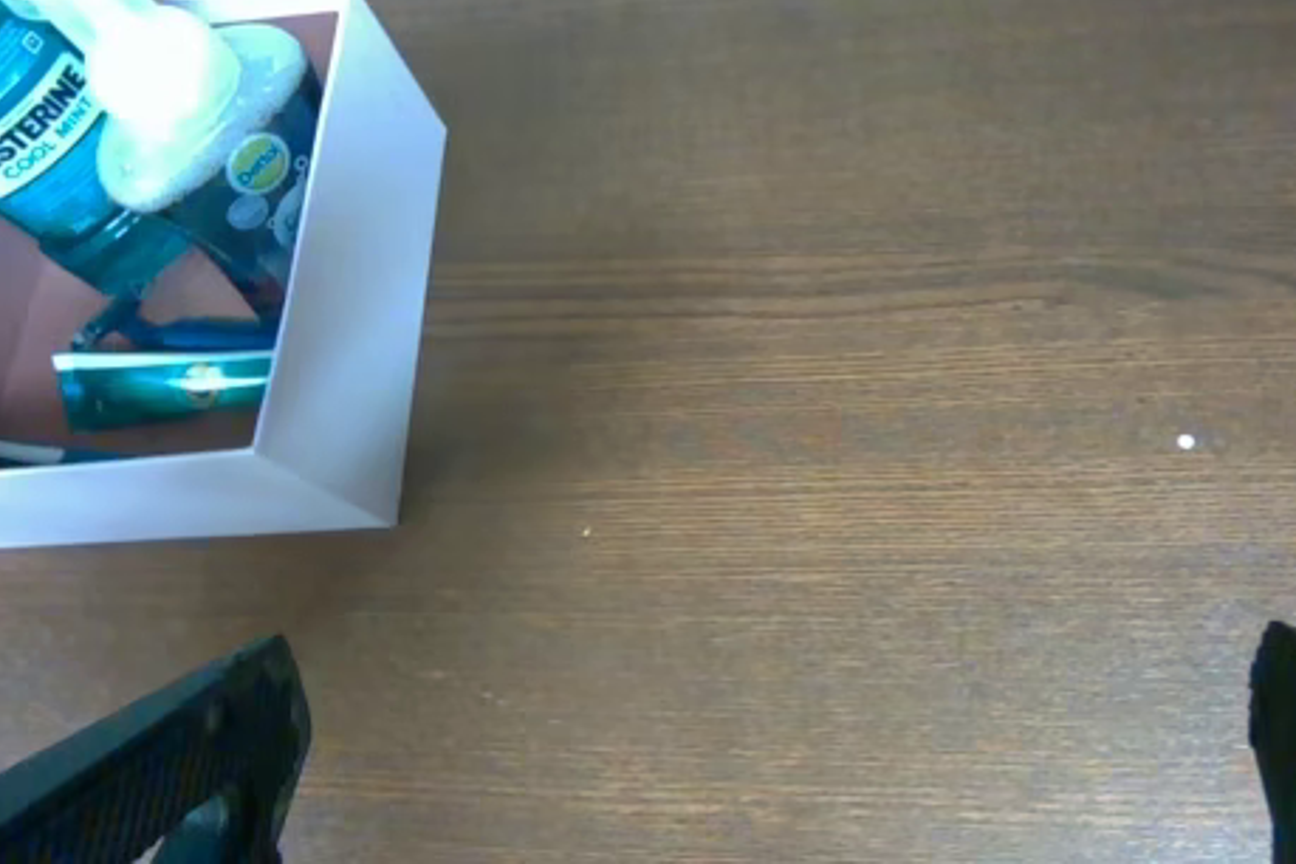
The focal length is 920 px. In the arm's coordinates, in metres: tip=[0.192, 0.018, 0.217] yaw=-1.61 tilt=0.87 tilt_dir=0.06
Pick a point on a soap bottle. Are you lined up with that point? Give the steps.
Soap bottle: at (201, 88)
Where the gripper would land, going straight down: (819, 749)
Offset right in the image ≈ -0.193 m
Offset up in the image ≈ 0.194 m
Image right, in the arm's axes = (cos(yaw), sin(yaw)) = (cos(-1.61), sin(-1.61)) = (-0.039, -0.999)
Image up, in the arm's axes = (-sin(yaw), cos(yaw)) = (0.999, -0.039)
Move = offset right · image right + offset up · image up = -0.193 · (-0.039, -0.999) + 0.194 · (0.999, -0.039) = (0.201, 0.185) m
Goal = tip + move = (0.192, 0.018) + (0.201, 0.185) = (0.393, 0.203) m
Length of the move = √(0.201² + 0.185²) = 0.273 m
Lined up (within 0.02 m)? 0.273 ≥ 0.02, so no
